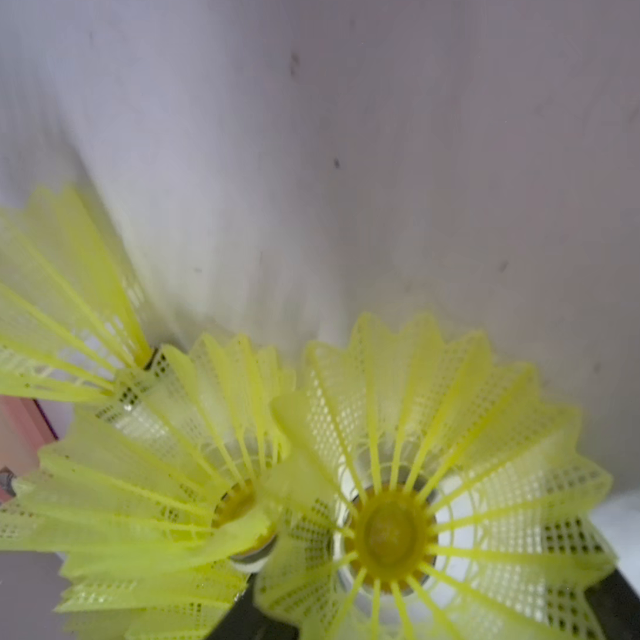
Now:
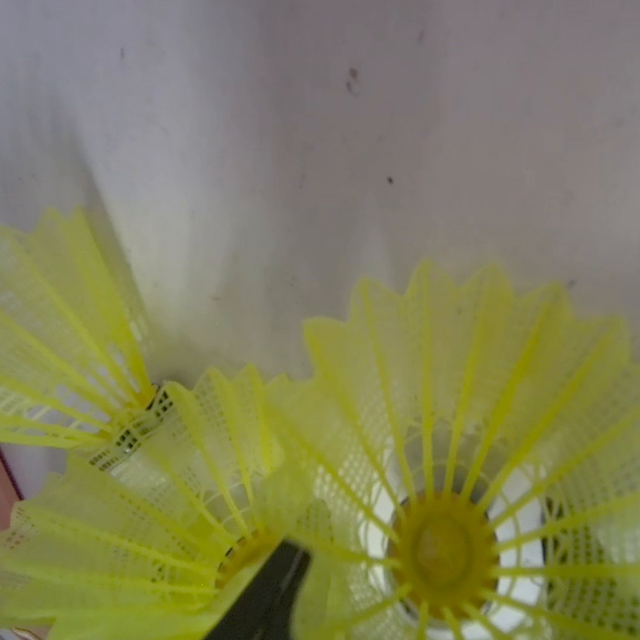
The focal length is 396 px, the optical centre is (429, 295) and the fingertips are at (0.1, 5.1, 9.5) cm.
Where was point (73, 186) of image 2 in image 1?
[63, 164]
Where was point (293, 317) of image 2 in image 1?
[265, 289]
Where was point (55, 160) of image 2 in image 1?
[46, 137]
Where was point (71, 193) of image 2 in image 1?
[62, 170]
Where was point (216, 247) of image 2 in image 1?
[193, 222]
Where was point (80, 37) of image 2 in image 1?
[56, 22]
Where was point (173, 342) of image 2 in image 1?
[167, 309]
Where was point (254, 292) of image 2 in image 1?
[231, 264]
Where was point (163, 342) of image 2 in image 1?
[157, 308]
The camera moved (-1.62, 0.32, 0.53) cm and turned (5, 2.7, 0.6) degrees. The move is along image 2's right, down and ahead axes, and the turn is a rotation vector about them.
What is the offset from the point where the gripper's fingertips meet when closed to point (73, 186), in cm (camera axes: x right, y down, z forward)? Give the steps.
Match in image 1: (63, 164)
Lens distortion: small
With the camera's turn undone = (63, 164) rotated by (-5, -2.7, -0.6) degrees = (35, 200)
Shift in x = 35 - 73 = -38 px
Pixels from centre = 35 - 429 = -394 px
Depth = (focal length * move right - pixels from centre * move ahead) / shift = (396 * (-1.62) - (-394) * 0.53) / (-38) = (-641.52 - (-208.82)) / (-38) = -432.7 / (-38) = 11.4 cm
Right of the camera ≈ -10.3 cm
Down from the camera ≈ -2.9 cm
From the fingertips = (right, down, depth) - fingertips = (-10.3, -2.9, 11.4) - (0.1, 5.1, 9.5) = (-10.4, -8.0, 1.9) cm
Between the fingers? no
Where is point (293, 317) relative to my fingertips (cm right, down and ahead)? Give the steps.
Match in image 1: (265, 289)
Lens distortion: small
With the camera's turn undone = (265, 289) rotated by (-5, -2.7, -0.6) degrees = (242, 326)
Shift in x = 242 - 293 = -51 px
Pixels from centre = 242 - 429 = -187 px
Depth = (focal length * move right - pixels from centre * move ahead) / shift = (396 * (-1.62) - (-187) * 0.53) / (-51) = (-641.52 - (-99.11)) / (-51) = -542.41 / (-51) = 10.6 cm
Right of the camera = (x - centre x) * depth / focal length = (293 - 429) * 10.6 / 396 = -3.6 cm
Down from the camera = (y - centre y) * depth / focal length = (317 - 295) * 10.6 / 396 = 0.6 cm
From the fingertips = (right, down, depth) - fingertips = (-3.6, 0.6, 10.6) - (0.1, 5.1, 9.5) = (-3.7, -4.5, 1.1) cm
Between the fingers? no
